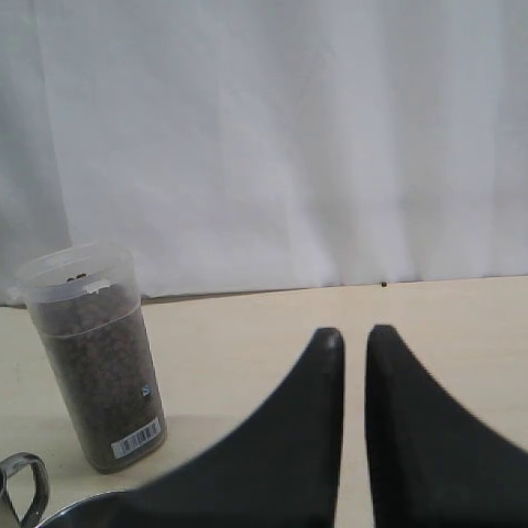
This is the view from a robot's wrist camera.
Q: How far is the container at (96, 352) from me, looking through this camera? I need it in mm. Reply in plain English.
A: From the lens, the container at (96, 352) is about 402 millimeters away.
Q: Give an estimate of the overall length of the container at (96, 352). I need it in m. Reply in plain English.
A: The longest side of the container at (96, 352) is approximately 0.181 meters.
